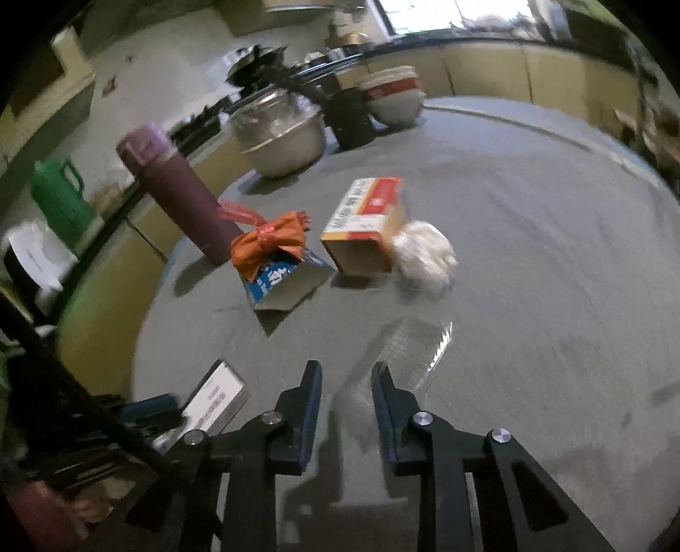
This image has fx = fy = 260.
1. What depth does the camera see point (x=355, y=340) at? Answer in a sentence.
The camera sees point (x=355, y=340) at a depth of 187 mm.
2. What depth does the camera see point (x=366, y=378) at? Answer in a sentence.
The camera sees point (x=366, y=378) at a depth of 167 mm.
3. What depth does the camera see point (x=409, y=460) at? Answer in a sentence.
The camera sees point (x=409, y=460) at a depth of 63 mm.
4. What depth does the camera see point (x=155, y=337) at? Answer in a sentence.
The camera sees point (x=155, y=337) at a depth of 304 mm.
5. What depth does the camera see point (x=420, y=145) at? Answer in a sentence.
The camera sees point (x=420, y=145) at a depth of 328 mm.
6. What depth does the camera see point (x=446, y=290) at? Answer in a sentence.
The camera sees point (x=446, y=290) at a depth of 181 mm.
